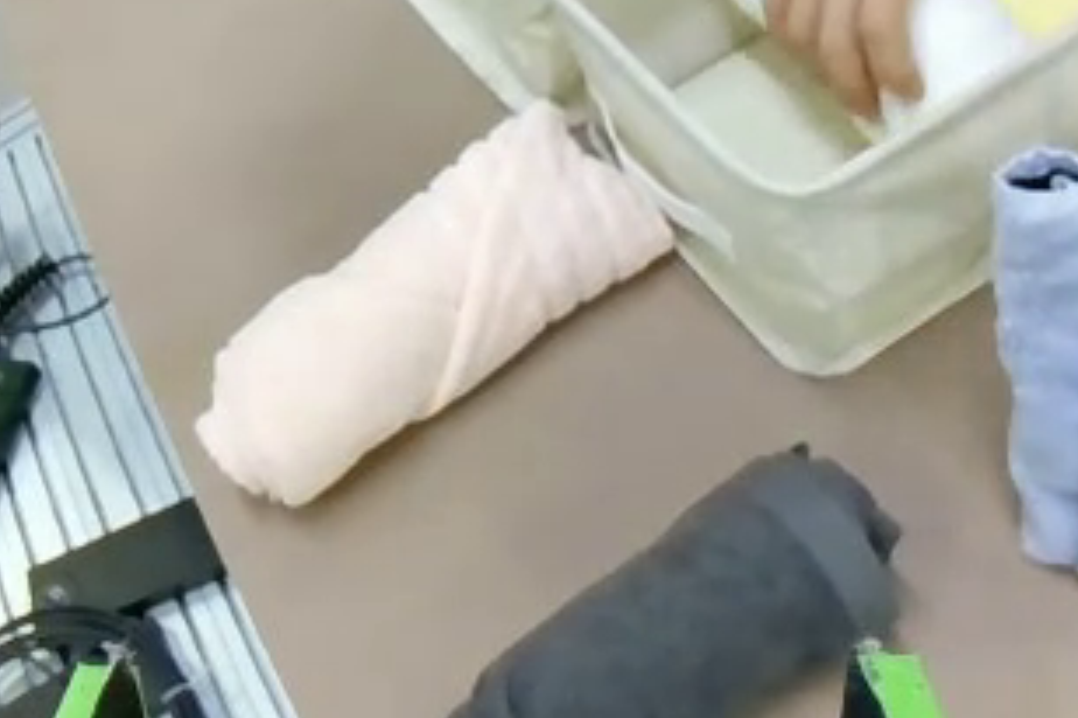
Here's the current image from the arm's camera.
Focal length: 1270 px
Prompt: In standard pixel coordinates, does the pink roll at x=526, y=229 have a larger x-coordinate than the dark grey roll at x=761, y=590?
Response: no

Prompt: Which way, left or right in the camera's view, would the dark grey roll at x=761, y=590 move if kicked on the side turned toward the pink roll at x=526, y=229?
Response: right

